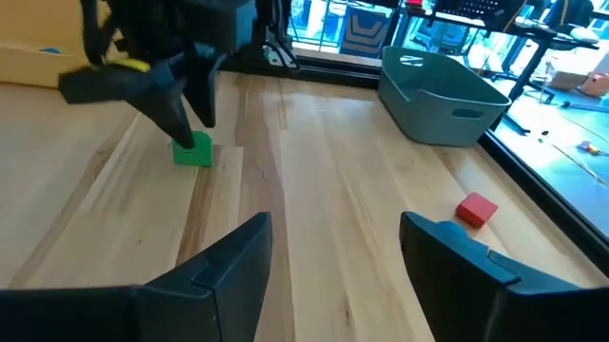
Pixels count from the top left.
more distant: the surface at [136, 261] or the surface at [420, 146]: the surface at [420, 146]
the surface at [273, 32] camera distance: 534 mm
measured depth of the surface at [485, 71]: 3435 mm
